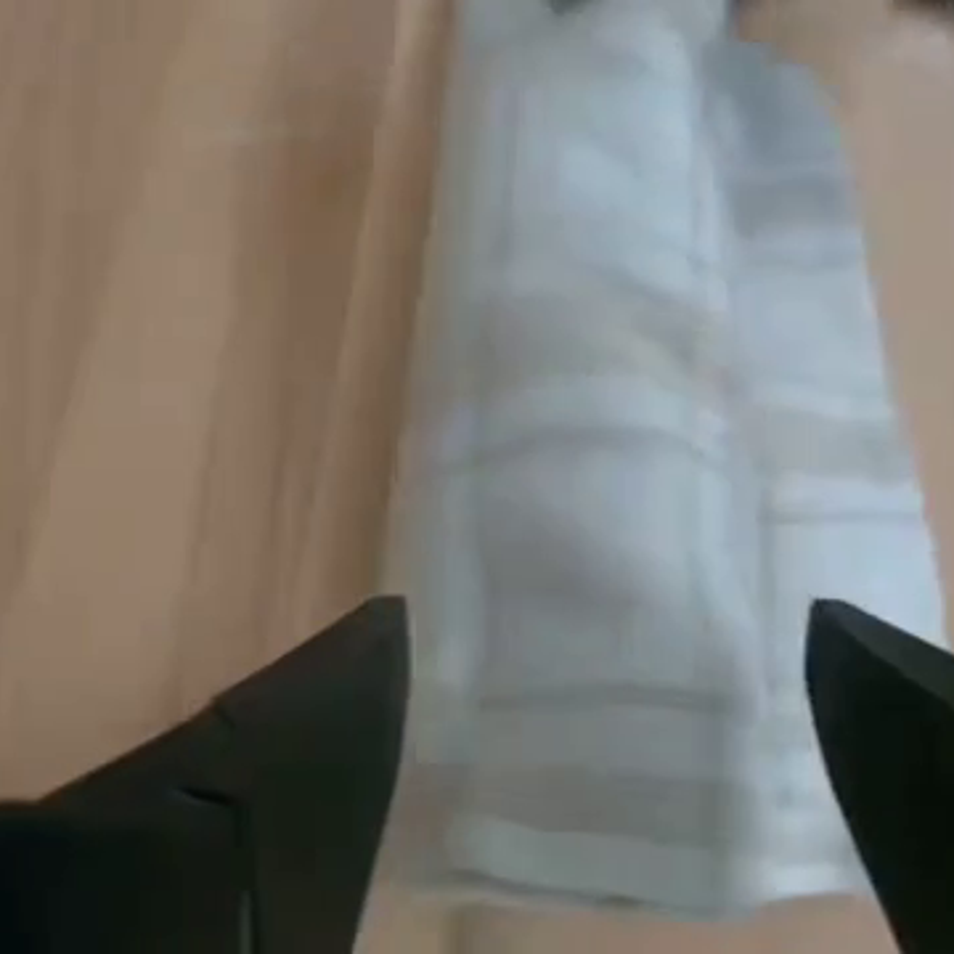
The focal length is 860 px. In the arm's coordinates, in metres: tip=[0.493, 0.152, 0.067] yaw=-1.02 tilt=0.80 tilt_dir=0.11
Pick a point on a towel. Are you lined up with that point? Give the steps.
Towel: at (642, 533)
Where the gripper would land if it went straight down: (485, 667)
Offset right in the image ≈ 0.025 m
Offset up in the image ≈ 0.023 m
Image right, in the arm's axes = (cos(yaw), sin(yaw)) = (cos(-1.02), sin(-1.02)) = (0.523, -0.852)
Image up, in the arm's axes = (-sin(yaw), cos(yaw)) = (0.852, 0.523)
Move = offset right × image right + offset up × image up = 0.025 × (0.523, -0.852) + 0.023 × (0.852, 0.523) = (0.033, -0.009) m
Goal = tip + move = (0.493, 0.152) + (0.033, -0.009) = (0.526, 0.143) m
Distance to move = √(0.033² + (-0.009)²) = 0.034 m
Lined up (within 0.02 m)? 0.034 ≥ 0.02, so no
